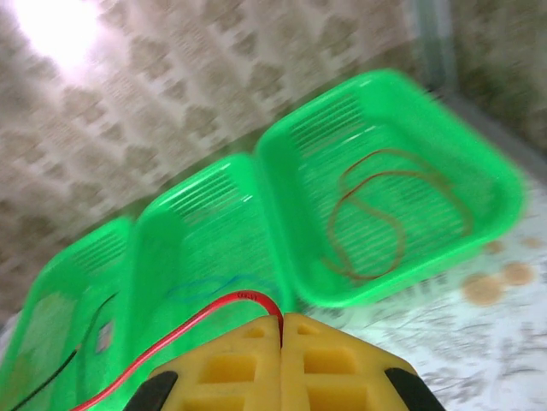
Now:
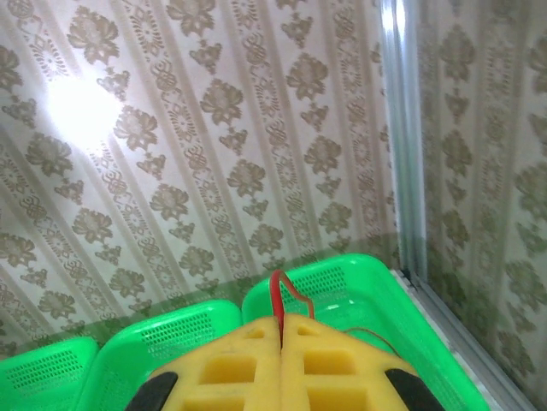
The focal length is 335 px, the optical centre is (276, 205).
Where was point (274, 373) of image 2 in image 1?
on the gripper
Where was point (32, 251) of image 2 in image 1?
[38, 146]
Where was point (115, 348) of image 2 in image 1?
[146, 222]
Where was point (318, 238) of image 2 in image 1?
[323, 66]
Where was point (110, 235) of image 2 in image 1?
[105, 112]
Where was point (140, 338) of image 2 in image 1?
[168, 208]
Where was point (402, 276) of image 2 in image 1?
[429, 91]
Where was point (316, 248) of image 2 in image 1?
[324, 79]
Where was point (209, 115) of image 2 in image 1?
out of view
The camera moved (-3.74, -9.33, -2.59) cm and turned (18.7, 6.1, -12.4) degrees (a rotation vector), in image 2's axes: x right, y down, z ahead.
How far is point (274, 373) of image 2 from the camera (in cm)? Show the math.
In image 1: it moves with the camera, so can't triangulate
Estimated depth ≈ 6.3 cm
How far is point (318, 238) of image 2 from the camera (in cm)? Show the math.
In image 1: (323, 66)
Lens distortion: small
Without the rotation = (323, 66) rotated by (-18.7, -6.1, 12.4) degrees = (300, 191)
Shift in y = 191 − 238 = -47 px
Pixels from centre = 191 − 205 = -14 px
Depth = (focal length × move down − pixels from centre × move ahead) ÷ shift = (335 × (-9.33) − (-14) × (-2.59)) ÷ (-47) = (-3125.55 − 36.26) ÷ (-47) = -3161.81 ÷ (-47) = 67.3 cm
